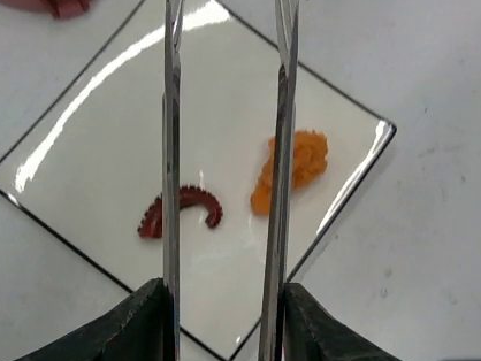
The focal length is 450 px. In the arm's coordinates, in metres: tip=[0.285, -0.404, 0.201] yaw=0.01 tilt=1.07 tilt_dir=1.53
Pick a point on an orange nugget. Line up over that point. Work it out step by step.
Orange nugget: pixel (310, 151)
Going straight down, the gripper lands at: (211, 309)
Error right in the image: about 0.064 m
Error up in the image: about 0.105 m
Image right, in the arm's axes = (cos(yaw), sin(yaw)) = (cos(0.01), sin(0.01)) = (1.000, 0.010)
Image up, in the arm's axes = (-sin(yaw), cos(yaw)) = (-0.010, 1.000)
Move = error right * image right + error up * image up = 0.064 * (1.000, 0.010) + 0.105 * (-0.010, 1.000) = (0.063, 0.106) m
Goal = tip + move = (0.285, -0.404) + (0.063, 0.106) = (0.348, -0.298) m
Length of the move = sqrt(0.063^2 + 0.106^2) = 0.123 m
Lined up to begin with (within 0.02 m)? 0.123 >= 0.02, so no
